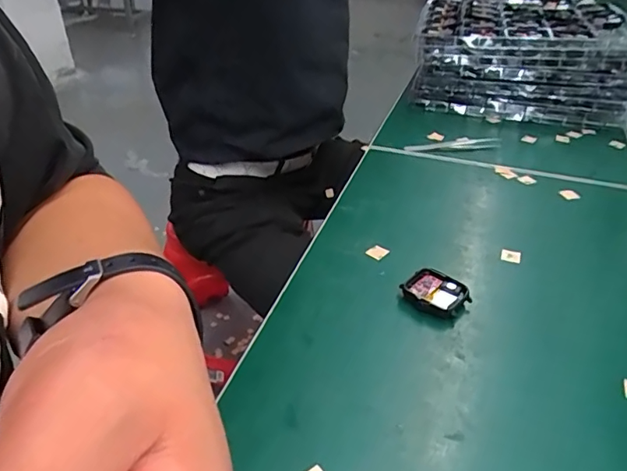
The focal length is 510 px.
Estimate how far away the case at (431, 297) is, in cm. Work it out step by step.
Edges: (404, 282), (463, 311)
True span ≈ 5.1 cm
Apparent span = √((463 − 404)² + (311 − 282)²) = 66 px
Depth = focal length × true span / apparent span = 510 × 5.1 / 66 = 39.4 cm
